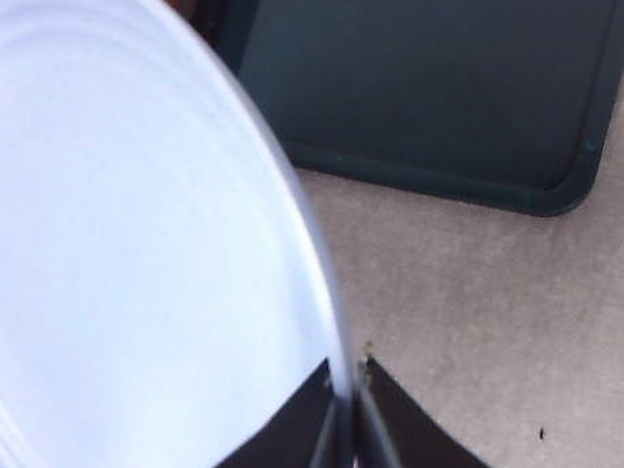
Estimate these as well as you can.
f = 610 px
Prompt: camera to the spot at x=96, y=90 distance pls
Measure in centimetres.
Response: 15.5cm

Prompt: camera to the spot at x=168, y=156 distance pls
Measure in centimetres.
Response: 15.0cm

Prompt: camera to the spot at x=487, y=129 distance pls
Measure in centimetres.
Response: 33.8cm

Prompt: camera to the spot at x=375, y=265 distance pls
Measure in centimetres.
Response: 34.6cm

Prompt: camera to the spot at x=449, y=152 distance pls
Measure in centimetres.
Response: 34.3cm

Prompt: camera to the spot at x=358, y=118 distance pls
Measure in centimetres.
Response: 36.5cm

